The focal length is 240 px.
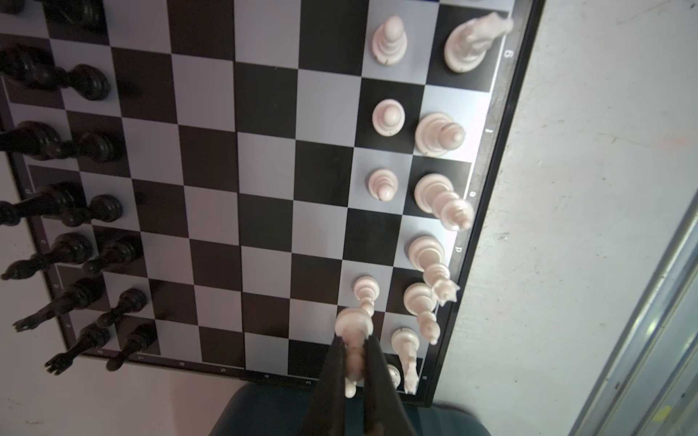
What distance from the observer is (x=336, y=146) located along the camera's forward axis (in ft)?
0.43

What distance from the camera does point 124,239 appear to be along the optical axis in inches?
6.10

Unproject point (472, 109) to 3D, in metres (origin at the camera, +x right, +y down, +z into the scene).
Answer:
(0.061, -0.050, 0.122)

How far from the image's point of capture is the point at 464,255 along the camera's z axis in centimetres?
14.6

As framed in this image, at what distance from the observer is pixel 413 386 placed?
137 millimetres

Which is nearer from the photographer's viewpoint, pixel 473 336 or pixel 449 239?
pixel 449 239

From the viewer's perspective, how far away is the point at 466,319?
17.9cm

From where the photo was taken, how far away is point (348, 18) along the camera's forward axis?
0.375 ft

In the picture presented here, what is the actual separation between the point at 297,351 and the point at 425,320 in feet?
0.32

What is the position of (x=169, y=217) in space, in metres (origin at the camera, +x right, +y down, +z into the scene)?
(-0.111, 0.001, 0.149)

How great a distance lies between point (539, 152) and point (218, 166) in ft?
0.61

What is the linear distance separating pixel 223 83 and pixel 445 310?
17.8 cm

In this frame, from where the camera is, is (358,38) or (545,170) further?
(545,170)

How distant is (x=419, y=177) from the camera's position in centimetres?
13.3

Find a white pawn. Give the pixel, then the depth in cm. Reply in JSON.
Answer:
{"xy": [353, 328], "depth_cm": 9.9}

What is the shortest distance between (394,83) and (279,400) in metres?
0.21

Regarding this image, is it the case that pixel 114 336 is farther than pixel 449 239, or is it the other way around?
pixel 114 336

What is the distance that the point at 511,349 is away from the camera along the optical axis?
184 millimetres
